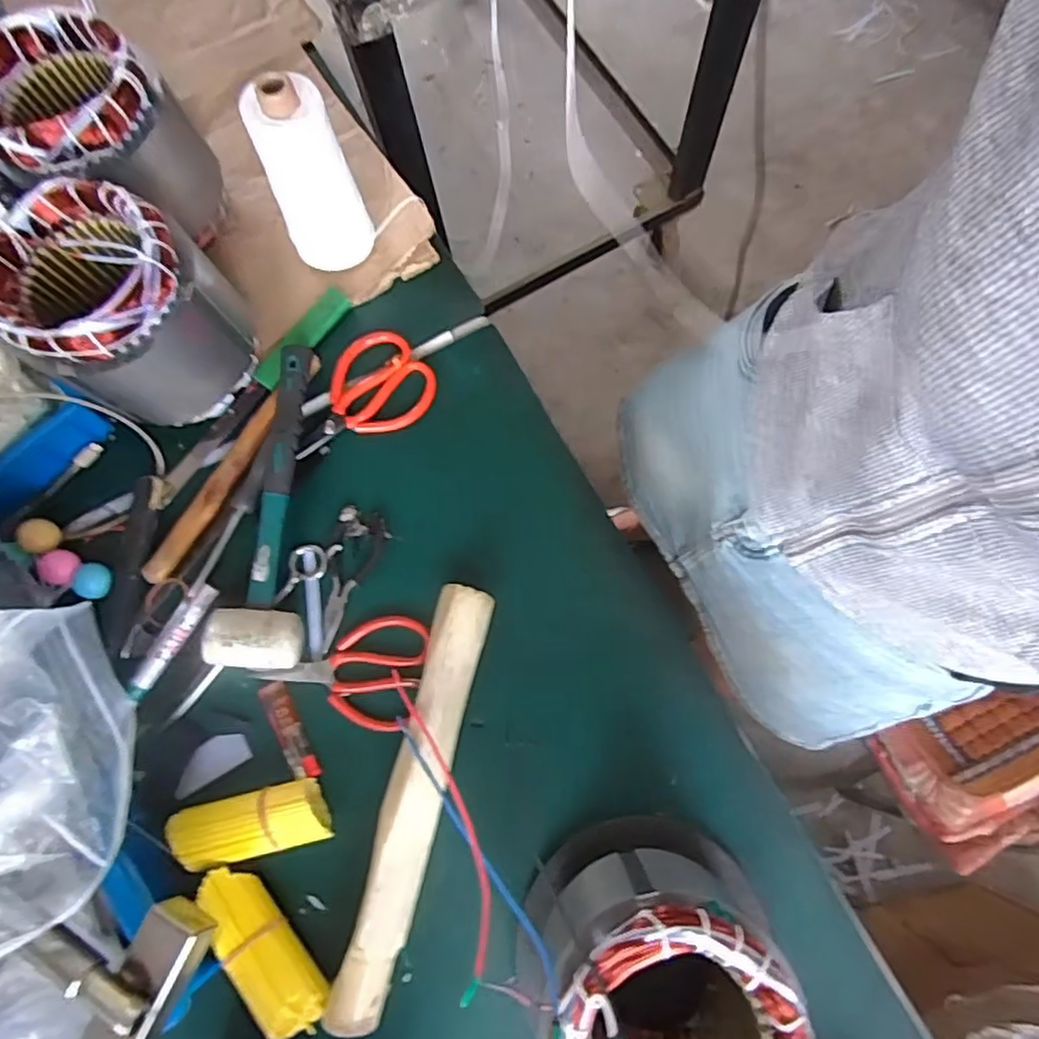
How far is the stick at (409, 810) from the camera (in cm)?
51.1
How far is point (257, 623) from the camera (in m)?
0.538
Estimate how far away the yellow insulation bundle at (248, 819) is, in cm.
51.1
